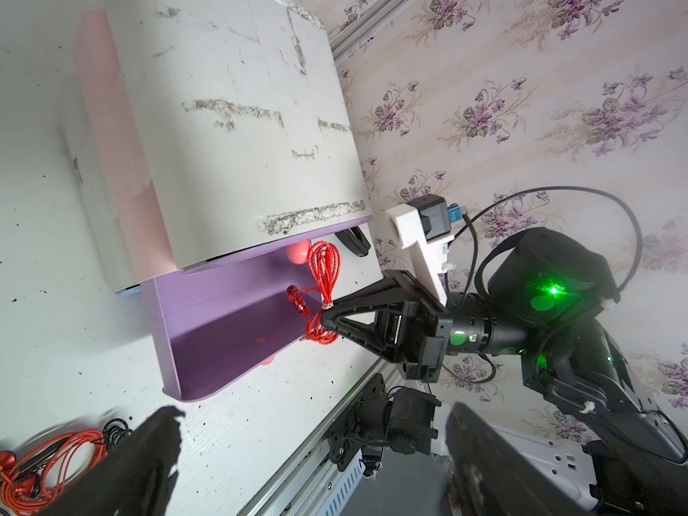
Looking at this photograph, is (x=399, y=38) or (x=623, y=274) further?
(x=399, y=38)

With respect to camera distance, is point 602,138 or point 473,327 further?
point 602,138

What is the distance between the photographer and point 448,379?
0.827m

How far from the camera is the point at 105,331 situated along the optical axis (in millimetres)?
274

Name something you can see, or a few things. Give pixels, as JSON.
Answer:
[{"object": "pale tie", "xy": [327, 306]}, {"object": "cord", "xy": [324, 267]}]

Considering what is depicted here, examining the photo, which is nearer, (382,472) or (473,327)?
(473,327)

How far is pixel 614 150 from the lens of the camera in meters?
0.578

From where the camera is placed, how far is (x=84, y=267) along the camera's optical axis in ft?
0.884

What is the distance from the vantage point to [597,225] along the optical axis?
61.4 centimetres

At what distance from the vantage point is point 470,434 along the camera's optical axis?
87 mm

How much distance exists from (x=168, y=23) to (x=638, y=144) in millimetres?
738

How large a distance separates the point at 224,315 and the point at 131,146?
0.579 ft

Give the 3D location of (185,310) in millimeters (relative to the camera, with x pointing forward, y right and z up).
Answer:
(267, -154, -47)

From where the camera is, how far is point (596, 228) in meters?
0.615

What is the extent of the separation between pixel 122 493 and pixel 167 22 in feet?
0.668

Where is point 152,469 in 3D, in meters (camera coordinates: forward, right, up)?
(0.076, -0.053, -0.055)

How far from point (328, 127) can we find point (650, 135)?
0.615m

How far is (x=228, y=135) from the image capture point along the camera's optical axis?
6.67 inches
